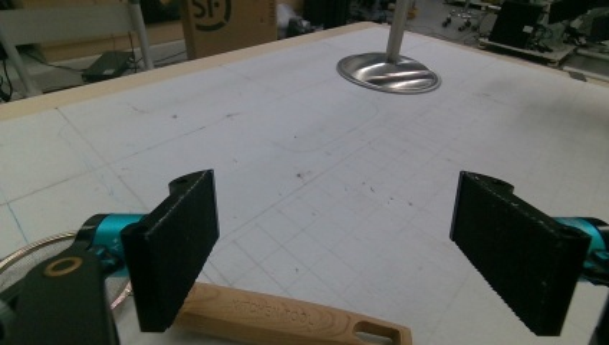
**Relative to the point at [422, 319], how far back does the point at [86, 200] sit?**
5.3 cm

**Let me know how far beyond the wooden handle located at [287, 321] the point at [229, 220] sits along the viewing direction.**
6.9 cm

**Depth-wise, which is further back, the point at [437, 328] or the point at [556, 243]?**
the point at [437, 328]

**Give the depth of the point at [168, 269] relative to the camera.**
7.0 cm

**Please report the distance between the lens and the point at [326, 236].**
20.6 cm

